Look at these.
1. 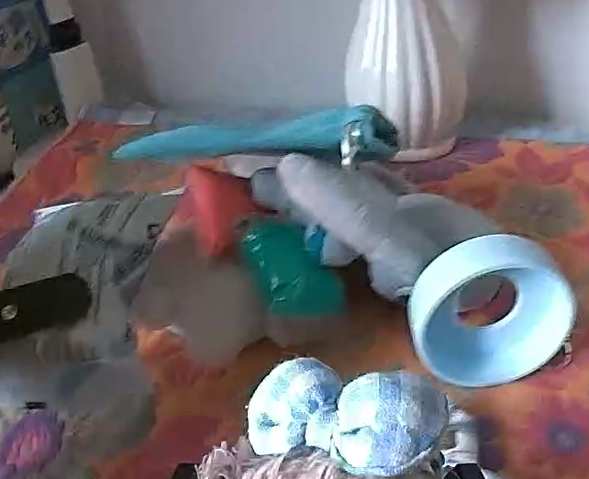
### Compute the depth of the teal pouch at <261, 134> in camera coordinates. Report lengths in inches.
10.4 in

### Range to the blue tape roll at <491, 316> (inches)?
10.0 in

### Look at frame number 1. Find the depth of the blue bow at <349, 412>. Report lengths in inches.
3.7 in

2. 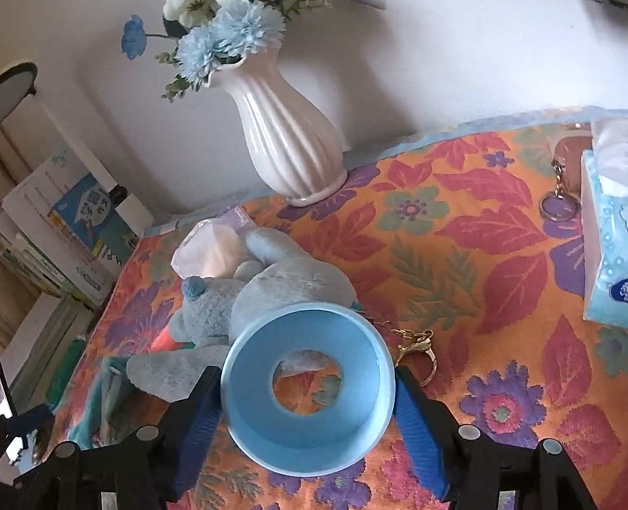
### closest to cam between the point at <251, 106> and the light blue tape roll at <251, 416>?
the light blue tape roll at <251, 416>

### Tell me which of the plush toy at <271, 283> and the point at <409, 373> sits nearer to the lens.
the point at <409, 373>

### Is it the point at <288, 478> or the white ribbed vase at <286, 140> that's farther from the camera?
the white ribbed vase at <286, 140>

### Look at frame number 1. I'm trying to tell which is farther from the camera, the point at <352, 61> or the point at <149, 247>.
the point at <352, 61>

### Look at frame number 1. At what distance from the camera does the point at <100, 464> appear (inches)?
8.7 in

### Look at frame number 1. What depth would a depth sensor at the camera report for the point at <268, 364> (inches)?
10.3 in

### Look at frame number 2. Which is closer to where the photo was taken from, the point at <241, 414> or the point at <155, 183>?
the point at <241, 414>

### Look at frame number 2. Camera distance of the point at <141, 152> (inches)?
18.4 in

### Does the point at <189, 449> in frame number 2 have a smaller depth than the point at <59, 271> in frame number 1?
yep

